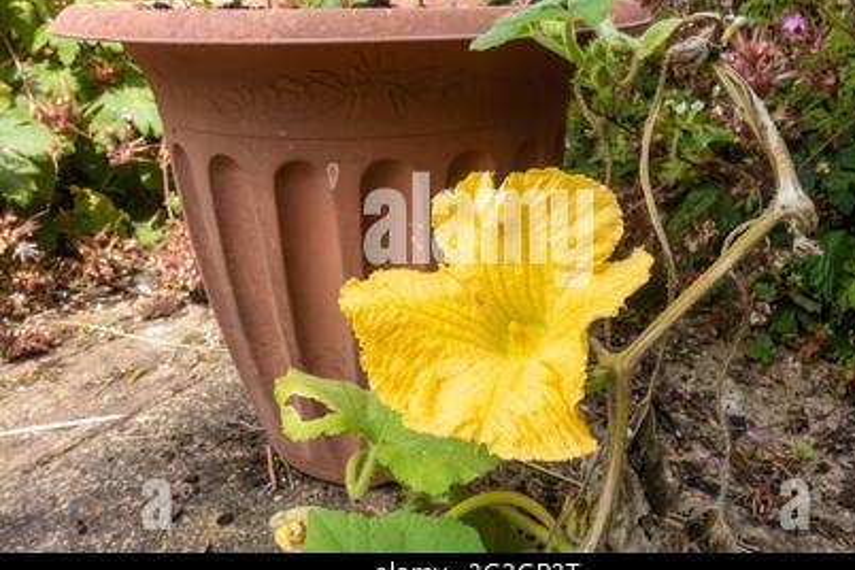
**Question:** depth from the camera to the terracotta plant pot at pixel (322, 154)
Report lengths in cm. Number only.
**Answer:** 80.3

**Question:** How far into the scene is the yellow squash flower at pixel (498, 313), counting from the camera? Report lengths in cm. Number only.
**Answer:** 66.1

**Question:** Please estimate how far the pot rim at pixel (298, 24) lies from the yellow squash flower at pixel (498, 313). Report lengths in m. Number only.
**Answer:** 0.217

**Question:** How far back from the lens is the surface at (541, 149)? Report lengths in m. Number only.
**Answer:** 0.871

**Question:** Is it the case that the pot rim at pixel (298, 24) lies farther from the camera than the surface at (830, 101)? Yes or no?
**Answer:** no

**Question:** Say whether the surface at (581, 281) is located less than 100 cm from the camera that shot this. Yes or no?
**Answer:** yes

